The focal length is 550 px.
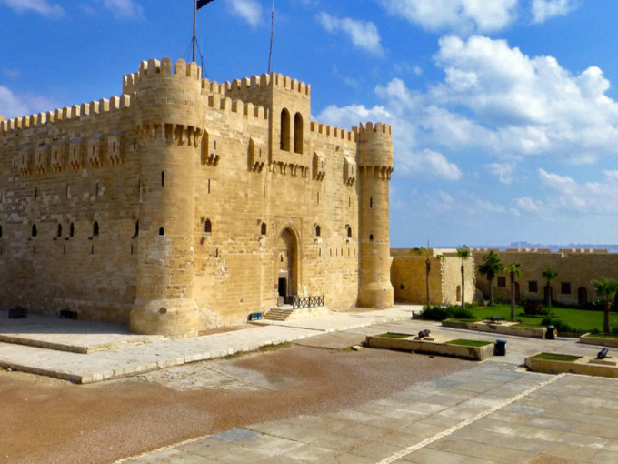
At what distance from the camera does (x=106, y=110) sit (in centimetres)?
2744

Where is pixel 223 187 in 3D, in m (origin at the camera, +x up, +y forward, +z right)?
(2.25, 28.06, -4.36)

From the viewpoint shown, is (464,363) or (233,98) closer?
(464,363)

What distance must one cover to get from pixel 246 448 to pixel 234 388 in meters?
5.36

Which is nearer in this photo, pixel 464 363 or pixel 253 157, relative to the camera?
pixel 464 363

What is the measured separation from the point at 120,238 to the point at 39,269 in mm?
6987

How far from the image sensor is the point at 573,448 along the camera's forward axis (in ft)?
38.3

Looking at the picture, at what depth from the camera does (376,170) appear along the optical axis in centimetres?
3782

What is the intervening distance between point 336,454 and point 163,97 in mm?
18002

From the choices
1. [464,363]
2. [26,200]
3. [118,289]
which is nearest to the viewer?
[464,363]

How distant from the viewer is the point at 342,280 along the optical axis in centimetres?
3649

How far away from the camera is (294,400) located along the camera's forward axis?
15.7 m

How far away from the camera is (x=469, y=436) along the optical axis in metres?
12.5

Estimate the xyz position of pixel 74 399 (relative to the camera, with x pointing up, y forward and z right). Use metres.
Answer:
(-4.60, 15.53, -6.44)

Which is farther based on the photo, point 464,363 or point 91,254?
point 91,254

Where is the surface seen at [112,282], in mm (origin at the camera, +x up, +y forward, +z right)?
(-2384, 26626, -9365)

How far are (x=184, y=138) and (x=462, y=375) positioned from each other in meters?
15.3

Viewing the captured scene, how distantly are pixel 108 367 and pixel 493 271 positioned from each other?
28.0m

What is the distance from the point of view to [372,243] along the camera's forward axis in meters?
38.0

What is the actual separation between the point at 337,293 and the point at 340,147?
9.61 m

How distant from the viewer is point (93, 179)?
2782cm

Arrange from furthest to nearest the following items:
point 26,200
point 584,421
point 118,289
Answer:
point 26,200
point 118,289
point 584,421

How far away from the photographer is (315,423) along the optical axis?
44.5ft
